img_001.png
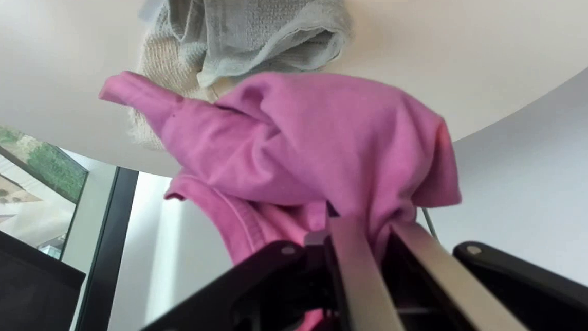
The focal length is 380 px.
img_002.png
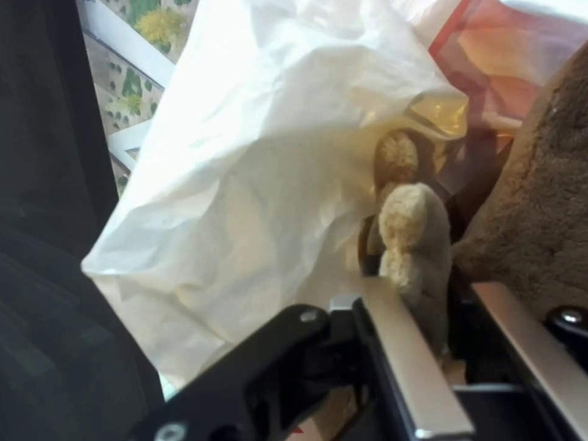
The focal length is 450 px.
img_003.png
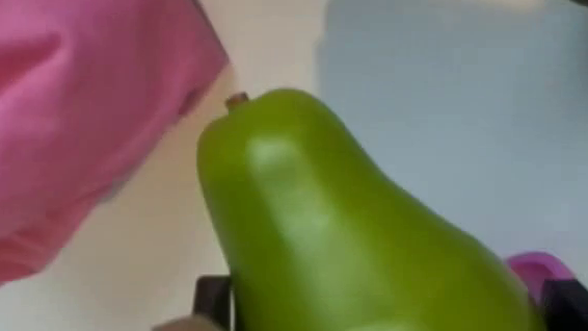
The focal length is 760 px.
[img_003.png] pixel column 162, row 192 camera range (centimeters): 33.1
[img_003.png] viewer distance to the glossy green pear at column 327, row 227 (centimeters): 14.2
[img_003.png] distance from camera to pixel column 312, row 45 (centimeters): 25.5
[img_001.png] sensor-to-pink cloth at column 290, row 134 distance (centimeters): 13.9
